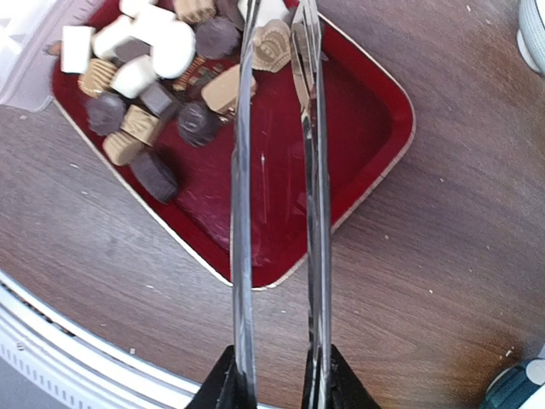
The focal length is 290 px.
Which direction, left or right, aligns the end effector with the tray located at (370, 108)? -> right
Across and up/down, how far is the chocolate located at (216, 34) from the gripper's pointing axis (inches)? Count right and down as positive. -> (-1.6, -4.7)
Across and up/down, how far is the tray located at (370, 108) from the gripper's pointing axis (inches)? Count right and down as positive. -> (2.4, -2.8)
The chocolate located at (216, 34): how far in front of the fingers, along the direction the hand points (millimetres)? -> 124
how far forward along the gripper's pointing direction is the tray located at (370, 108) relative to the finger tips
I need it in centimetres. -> 13.2
